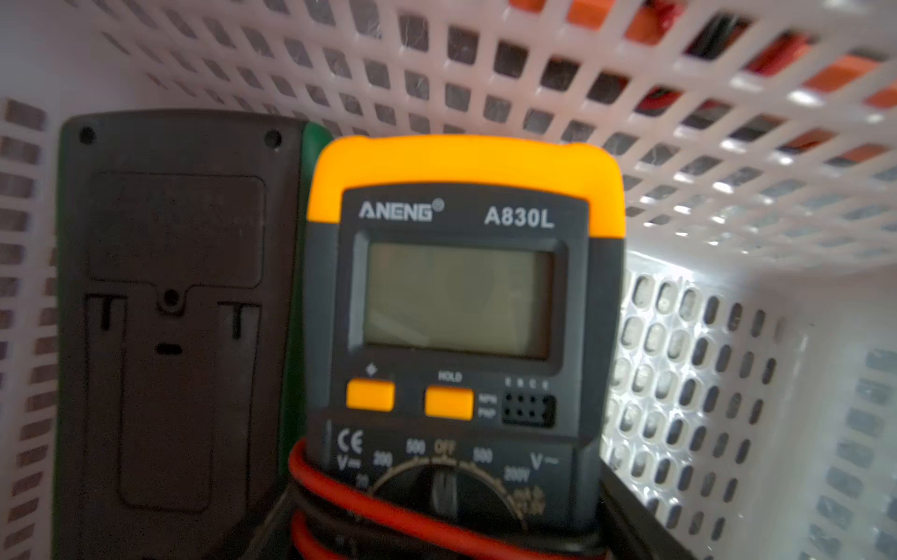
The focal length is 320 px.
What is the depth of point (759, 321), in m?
0.126
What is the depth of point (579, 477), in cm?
6.6
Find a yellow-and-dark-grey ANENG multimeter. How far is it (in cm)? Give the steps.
Position in the image: (462, 273)
Endpoints: (303, 321), (614, 344)
Apparent span = sqrt((614 - 303)^2 + (344 - 321)^2) = 312 px
Actual span ≈ 6.9 cm
Distance from the camera = focal length * actual span / apparent span = 320 * 6.9 / 312 = 7.1 cm
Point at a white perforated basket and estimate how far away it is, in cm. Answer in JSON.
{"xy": [752, 436], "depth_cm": 12.8}
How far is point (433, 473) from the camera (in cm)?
6.7
